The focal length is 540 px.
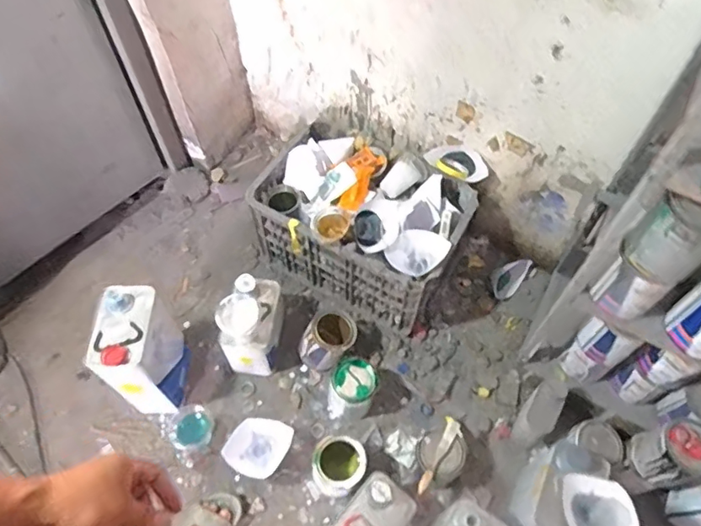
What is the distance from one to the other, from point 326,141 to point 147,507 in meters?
1.024

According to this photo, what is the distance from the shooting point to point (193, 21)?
130.9 centimetres

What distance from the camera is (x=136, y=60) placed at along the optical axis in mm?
1305

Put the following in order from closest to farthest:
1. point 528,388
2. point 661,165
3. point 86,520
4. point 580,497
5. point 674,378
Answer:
point 86,520 < point 661,165 < point 580,497 < point 674,378 < point 528,388

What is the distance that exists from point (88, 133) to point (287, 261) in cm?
54.8

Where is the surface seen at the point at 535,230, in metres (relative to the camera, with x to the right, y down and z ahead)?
(0.489, -0.086, 1.400)

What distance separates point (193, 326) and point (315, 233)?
1.371 feet

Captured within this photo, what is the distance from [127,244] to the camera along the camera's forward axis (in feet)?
5.140

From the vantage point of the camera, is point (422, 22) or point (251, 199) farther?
point (251, 199)

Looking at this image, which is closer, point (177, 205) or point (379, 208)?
point (379, 208)

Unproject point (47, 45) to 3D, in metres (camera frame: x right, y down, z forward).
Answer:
(-0.585, -0.420, 1.085)

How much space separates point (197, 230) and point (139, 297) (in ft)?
1.540

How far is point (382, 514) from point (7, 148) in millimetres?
1058

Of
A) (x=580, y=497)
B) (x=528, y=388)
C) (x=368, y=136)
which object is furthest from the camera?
(x=368, y=136)

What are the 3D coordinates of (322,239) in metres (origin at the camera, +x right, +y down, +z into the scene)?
(-0.063, -0.053, 1.237)

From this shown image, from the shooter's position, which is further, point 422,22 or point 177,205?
point 177,205

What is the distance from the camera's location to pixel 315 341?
1254 mm

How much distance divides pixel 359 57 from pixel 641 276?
0.835 meters

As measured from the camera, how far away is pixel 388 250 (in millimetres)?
1188

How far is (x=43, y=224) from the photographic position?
4.383 ft

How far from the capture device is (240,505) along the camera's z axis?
1157 mm

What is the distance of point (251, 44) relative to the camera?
56.55 inches

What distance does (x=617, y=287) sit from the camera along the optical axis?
0.869 metres
